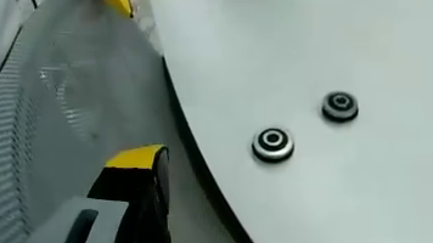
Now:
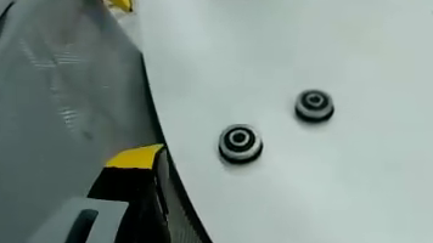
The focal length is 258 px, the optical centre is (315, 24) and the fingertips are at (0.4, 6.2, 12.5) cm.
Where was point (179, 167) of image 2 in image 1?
[213, 167]
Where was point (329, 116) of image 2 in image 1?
[354, 116]
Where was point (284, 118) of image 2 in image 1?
[312, 119]
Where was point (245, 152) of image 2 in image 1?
[278, 152]
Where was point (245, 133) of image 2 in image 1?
[278, 133]
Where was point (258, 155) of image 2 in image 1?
[290, 155]
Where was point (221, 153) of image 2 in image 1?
[255, 153]
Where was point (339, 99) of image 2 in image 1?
[361, 100]
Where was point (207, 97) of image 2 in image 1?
[233, 99]
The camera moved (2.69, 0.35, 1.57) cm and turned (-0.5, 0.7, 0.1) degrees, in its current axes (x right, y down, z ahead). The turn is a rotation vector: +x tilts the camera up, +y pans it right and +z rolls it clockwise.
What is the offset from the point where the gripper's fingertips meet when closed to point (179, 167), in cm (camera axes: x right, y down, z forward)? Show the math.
In image 1: (213, 167)
Lens distortion: too large to triangulate
Depth by eye: about 19.9 cm
Right of the camera: about -13.4 cm
Down from the camera: about 14.0 cm
From the fingertips = (right, down, depth) - fingertips = (-13.4, 14.0, 19.9) - (0.4, 6.2, 12.5) = (-13.8, 7.8, 7.4) cm
Between the fingers? no
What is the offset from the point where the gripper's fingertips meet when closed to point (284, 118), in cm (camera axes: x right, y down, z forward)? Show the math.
In image 1: (312, 119)
Lens distortion: small
Without the rotation = (312, 119) rotated by (0.5, -0.7, -0.1) degrees = (309, 116)
Disparity in x = 309 - 284 = 25 px
Pixels from centre = 309 - 315 = -6 px
Depth = (focal length * move right - pixels from centre * move ahead) / disparity = (258 * 2.69 - (-6) * 1.57) / 25 = (694.02 - (-9.42)) / 25 = 703.44 / 25 = 28.1 cm
Right of the camera: about -3.6 cm
Down from the camera: about 10.8 cm
From the fingertips = (right, down, depth) - fingertips = (-3.6, 10.8, 28.1) - (0.4, 6.2, 12.5) = (-4.0, 4.6, 15.6) cm
Between the fingers? no
